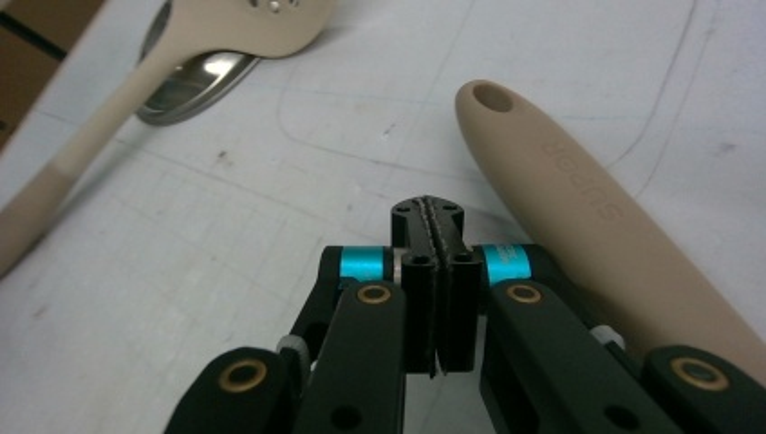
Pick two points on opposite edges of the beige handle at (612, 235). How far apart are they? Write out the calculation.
Physical size ≈ 1.8 cm
Endpoints: (570, 275), (640, 210)
Apparent size = √((640 − 570)² + (275 − 210)²) = 96 px
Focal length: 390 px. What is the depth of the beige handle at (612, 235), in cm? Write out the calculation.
Depth = focal length × physical size ÷ apparent size = 390 × 1.8 ÷ 96 = 7.3 cm
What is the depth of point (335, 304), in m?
0.075
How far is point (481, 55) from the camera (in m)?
0.132
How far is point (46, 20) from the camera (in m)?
1.349
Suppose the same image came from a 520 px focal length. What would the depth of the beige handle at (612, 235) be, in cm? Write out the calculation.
Depth = focal length × physical size ÷ apparent size = 520 × 1.8 ÷ 96 = 9.8 cm
